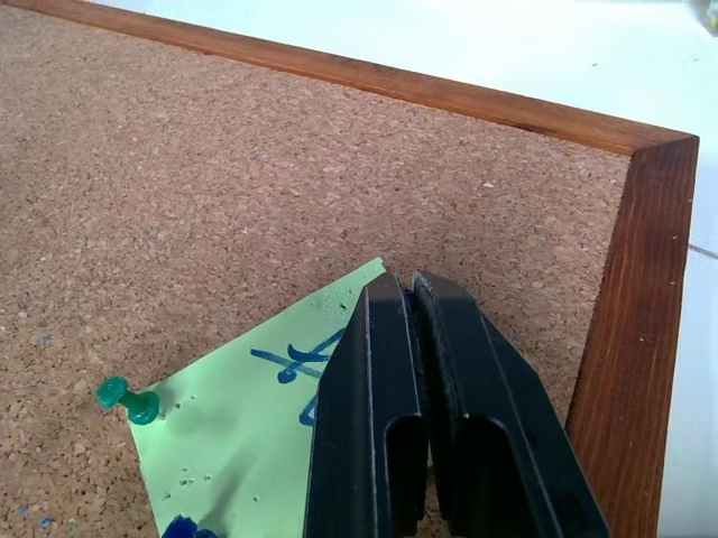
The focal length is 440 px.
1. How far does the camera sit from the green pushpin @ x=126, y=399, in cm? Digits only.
9.6
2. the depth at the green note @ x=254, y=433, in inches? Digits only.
4.0
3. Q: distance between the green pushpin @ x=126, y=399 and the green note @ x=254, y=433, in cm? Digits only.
2.9
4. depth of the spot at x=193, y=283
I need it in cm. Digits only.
12.7
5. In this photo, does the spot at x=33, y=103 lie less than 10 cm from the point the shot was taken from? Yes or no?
no
